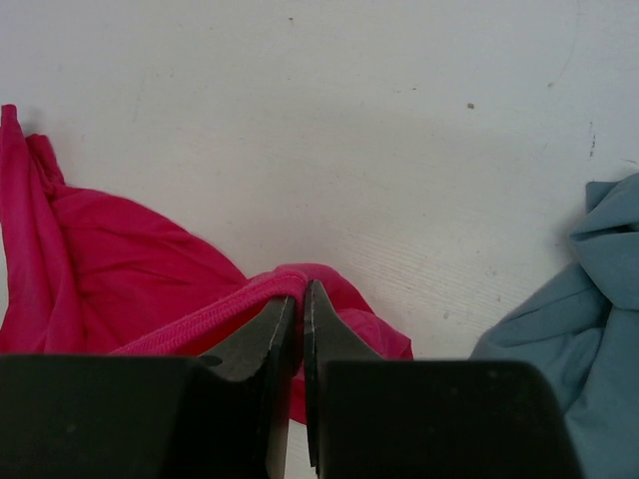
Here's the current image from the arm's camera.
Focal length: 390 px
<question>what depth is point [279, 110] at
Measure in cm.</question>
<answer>39.7 cm</answer>
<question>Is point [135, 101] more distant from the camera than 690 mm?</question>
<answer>no</answer>
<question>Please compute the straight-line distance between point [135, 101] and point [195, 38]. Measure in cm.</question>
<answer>9.5 cm</answer>
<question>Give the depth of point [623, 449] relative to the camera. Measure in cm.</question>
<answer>28.0 cm</answer>
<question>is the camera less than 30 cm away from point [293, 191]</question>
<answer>no</answer>
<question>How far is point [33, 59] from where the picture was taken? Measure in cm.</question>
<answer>45.4 cm</answer>
